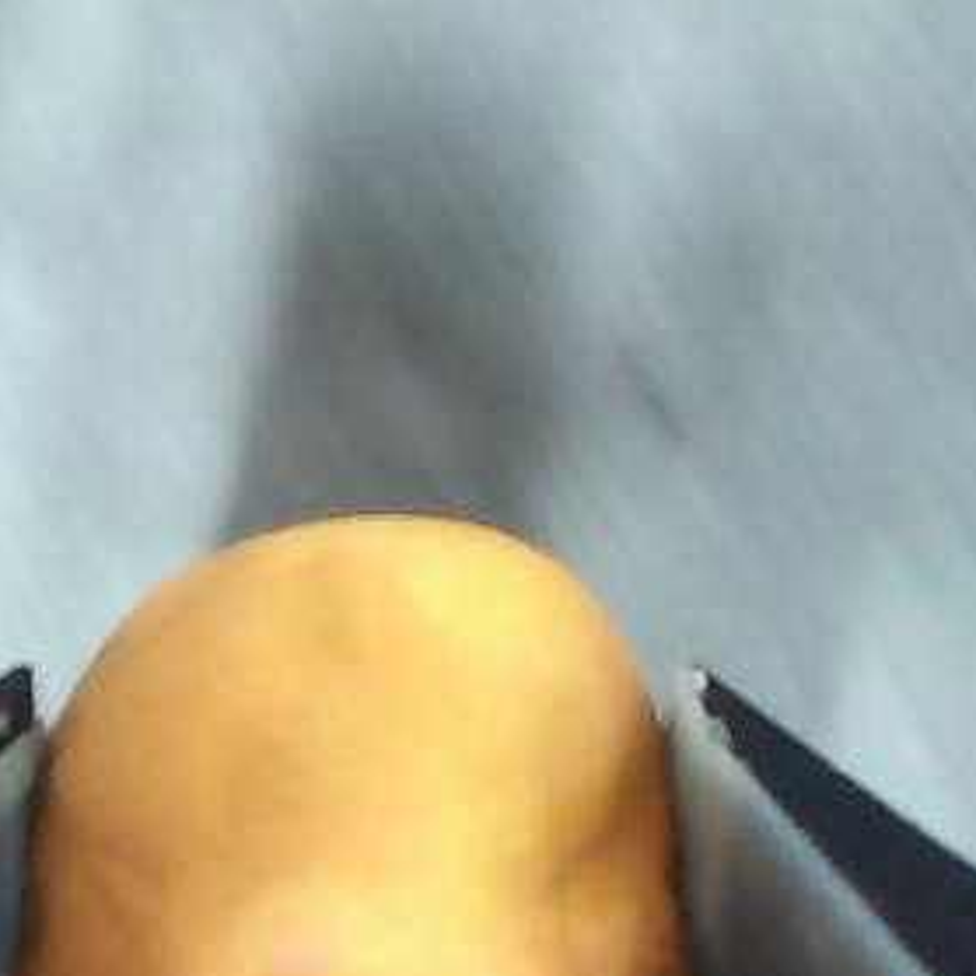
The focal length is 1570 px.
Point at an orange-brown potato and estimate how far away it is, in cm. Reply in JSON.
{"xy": [355, 851], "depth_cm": 10.0}
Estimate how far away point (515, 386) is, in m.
0.161
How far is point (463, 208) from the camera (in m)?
0.161
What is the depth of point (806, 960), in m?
0.098
